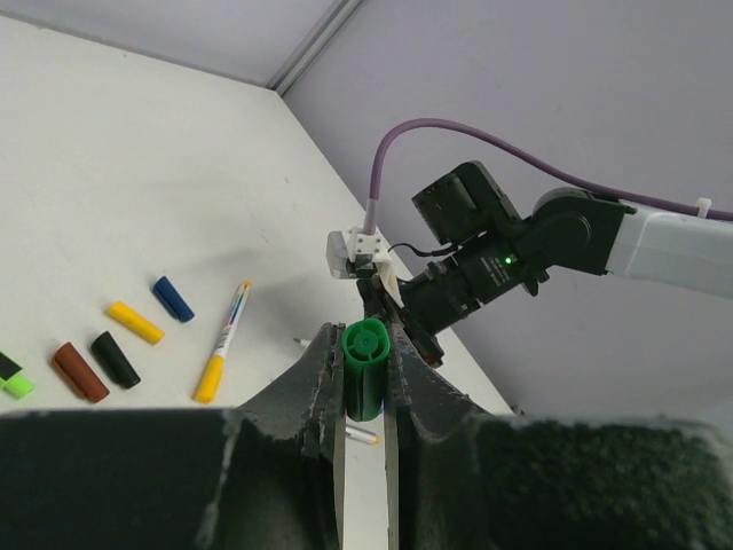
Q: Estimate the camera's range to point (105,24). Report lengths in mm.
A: It's roughly 526 mm from the lens.
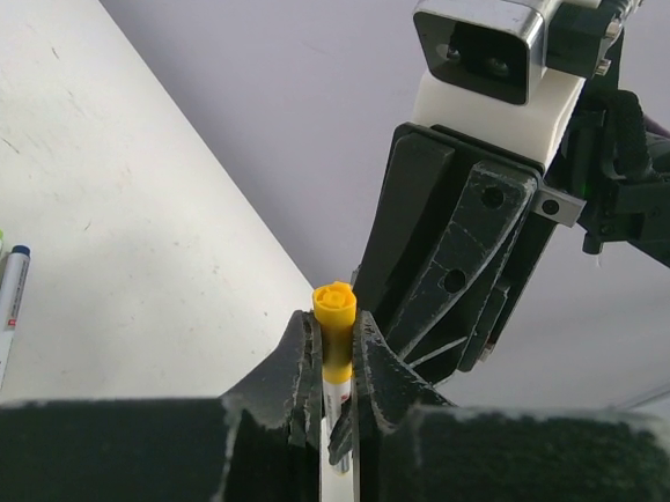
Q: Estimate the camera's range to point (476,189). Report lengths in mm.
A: It's roughly 161 mm from the lens.
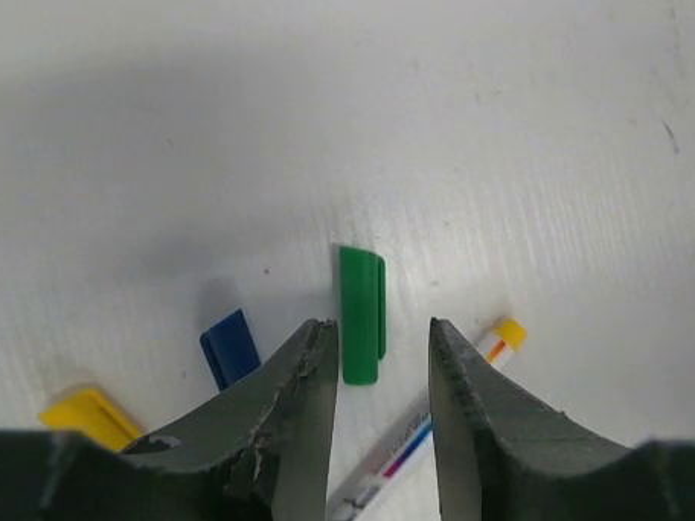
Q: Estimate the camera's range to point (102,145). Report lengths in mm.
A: It's roughly 172 mm from the lens.
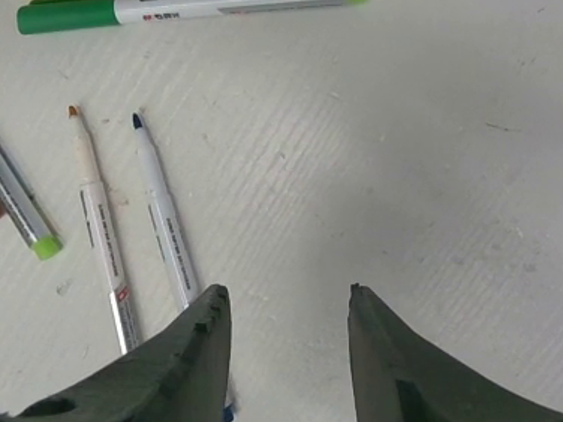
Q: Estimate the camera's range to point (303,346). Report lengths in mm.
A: It's roughly 243 mm from the lens.
